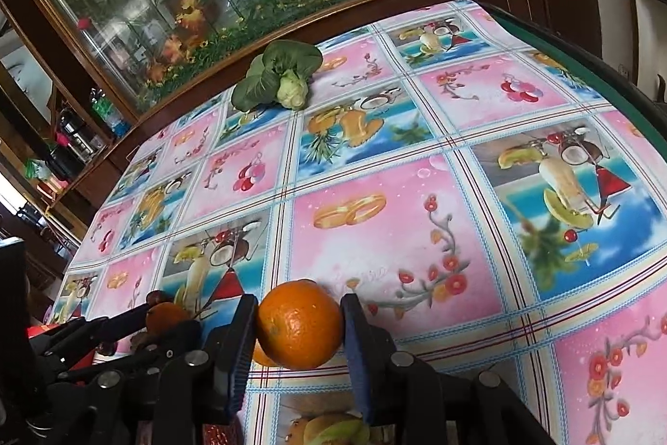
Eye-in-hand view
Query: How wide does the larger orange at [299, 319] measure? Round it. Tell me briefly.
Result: The width of the larger orange at [299, 319] is 3 cm.
